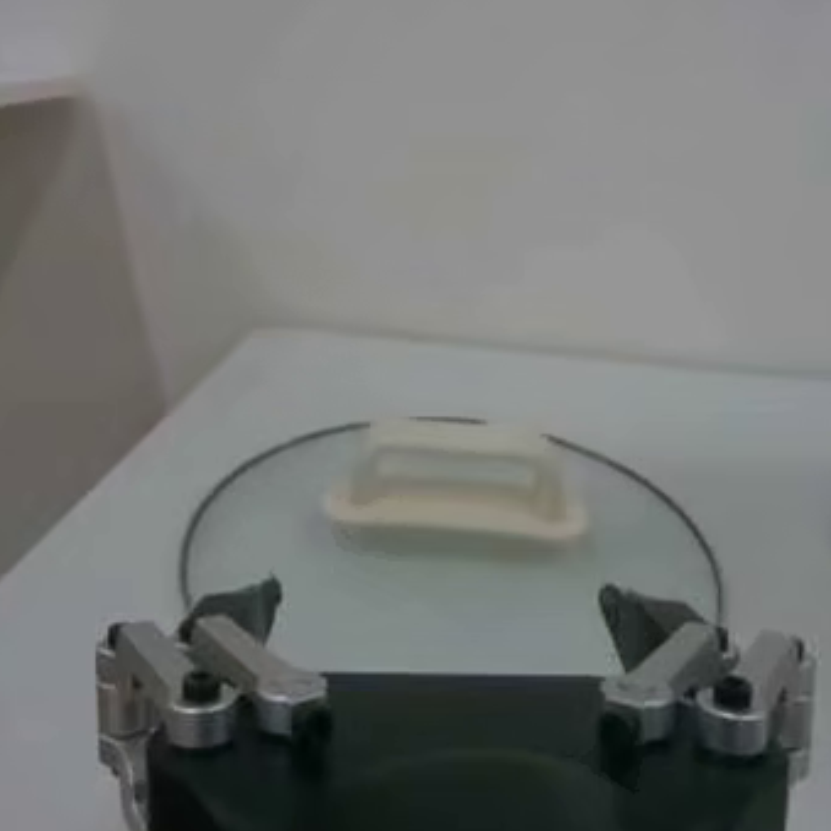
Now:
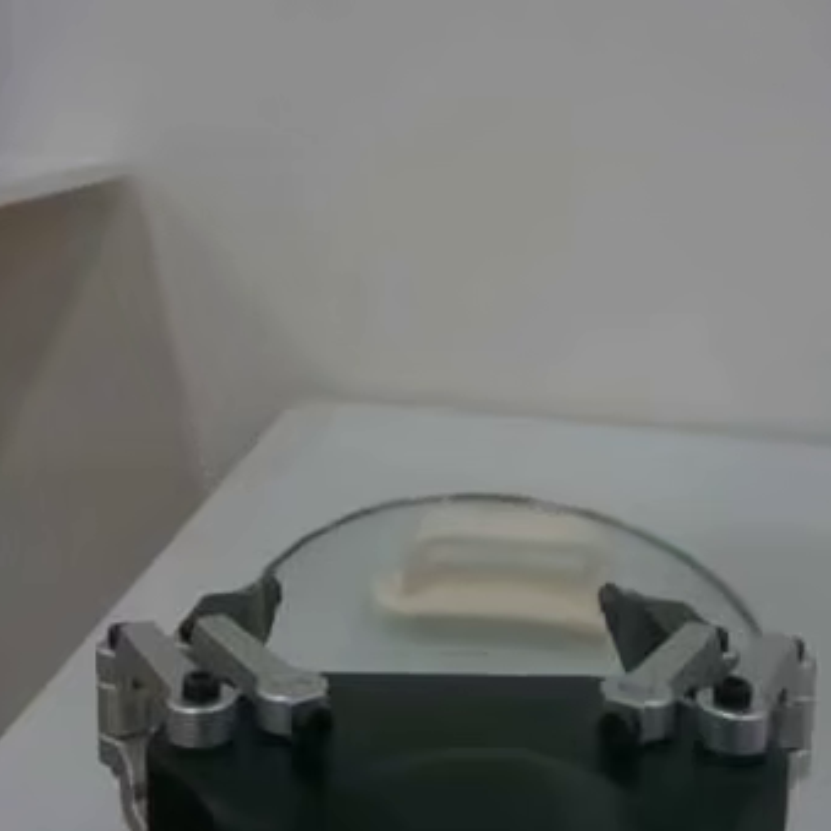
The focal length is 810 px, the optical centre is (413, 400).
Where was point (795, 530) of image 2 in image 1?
[749, 454]
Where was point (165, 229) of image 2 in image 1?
[122, 150]
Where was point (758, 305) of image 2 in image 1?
[722, 235]
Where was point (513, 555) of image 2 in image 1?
[463, 464]
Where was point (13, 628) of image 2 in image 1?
out of view
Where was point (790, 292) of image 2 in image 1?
[754, 222]
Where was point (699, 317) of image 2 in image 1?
[663, 246]
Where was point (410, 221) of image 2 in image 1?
[374, 145]
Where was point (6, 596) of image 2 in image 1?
out of view
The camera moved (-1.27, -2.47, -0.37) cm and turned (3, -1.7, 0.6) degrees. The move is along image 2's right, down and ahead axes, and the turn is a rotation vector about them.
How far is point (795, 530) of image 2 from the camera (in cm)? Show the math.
Same point in image 1: (749, 454)
Lens distortion: small
Corrected for the turn = (749, 454) rotated by (-3, 1.7, -0.6) degrees = (780, 494)
Disparity in y = 494 - 530 = -36 px
Pixels from centre = 494 - 400 = 94 px
Depth = (focal length * move down - pixels from centre * move ahead) / disparity = (810 * (-2.47) - 94 * (-0.37)) / (-36) = (-2000.7 - (-34.78)) / (-36) = -1965.92 / (-36) = 54.6 cm
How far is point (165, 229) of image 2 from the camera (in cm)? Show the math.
Same point in image 1: (122, 150)
Lens distortion: small
Corrected for the turn = (122, 150) rotated by (-3, 1.7, -0.6) degrees = (151, 201)
Disparity in y = 201 - 229 = -28 px
Pixels from centre = 201 - 400 = -199 px
Depth = (focal length * move down - pixels from centre * move ahead) / disparity = (810 * (-2.47) - (-199) * (-0.37)) / (-28) = (-2000.7 - 73.63) / (-28) = -2074.33 / (-28) = 74.1 cm
